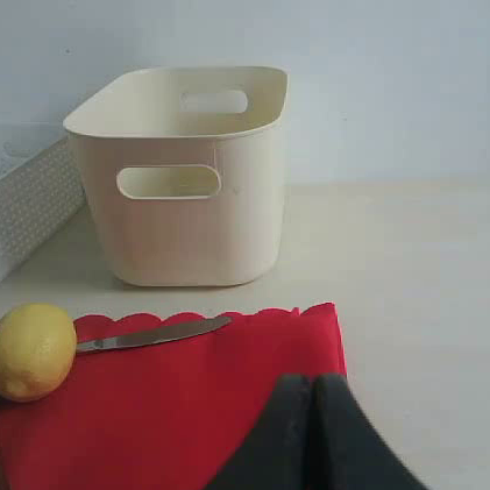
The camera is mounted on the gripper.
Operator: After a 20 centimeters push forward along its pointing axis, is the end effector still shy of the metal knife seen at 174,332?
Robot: Yep.
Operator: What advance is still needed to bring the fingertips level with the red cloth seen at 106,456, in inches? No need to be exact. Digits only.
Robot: 7
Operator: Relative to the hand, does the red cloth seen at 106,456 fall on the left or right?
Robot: left
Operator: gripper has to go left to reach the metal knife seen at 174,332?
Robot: Yep.
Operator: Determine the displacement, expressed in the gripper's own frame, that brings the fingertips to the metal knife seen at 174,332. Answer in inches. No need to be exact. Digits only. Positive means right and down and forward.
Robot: (-4, 5, 12)
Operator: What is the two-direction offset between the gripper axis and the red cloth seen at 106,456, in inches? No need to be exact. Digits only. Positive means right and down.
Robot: (-5, 6)
